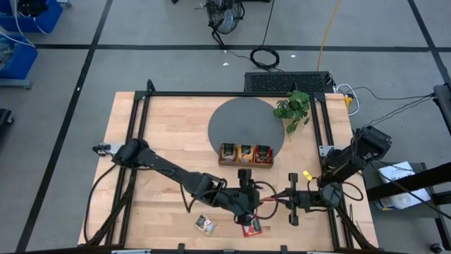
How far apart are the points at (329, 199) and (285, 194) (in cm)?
14.2
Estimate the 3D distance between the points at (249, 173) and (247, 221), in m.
0.15
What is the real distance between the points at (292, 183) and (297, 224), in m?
0.14
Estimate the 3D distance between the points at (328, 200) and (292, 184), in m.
0.13
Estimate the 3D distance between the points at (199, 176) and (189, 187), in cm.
4.3
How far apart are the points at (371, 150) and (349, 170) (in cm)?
9.0
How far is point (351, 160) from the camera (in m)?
0.69
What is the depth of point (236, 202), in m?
0.60
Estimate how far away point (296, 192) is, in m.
0.78
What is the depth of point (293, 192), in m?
0.78
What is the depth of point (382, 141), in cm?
65.2
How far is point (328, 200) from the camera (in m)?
0.72
